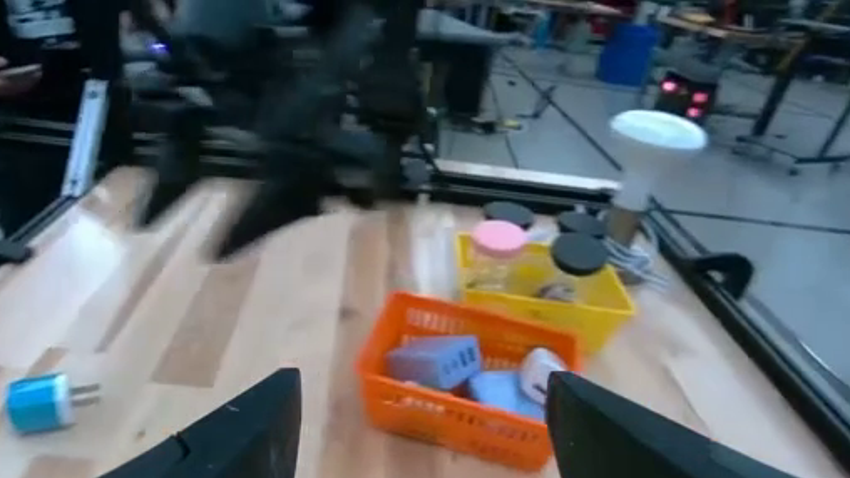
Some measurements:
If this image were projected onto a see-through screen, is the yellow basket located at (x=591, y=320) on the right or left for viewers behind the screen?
left
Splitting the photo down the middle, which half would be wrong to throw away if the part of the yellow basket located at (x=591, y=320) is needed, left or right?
right
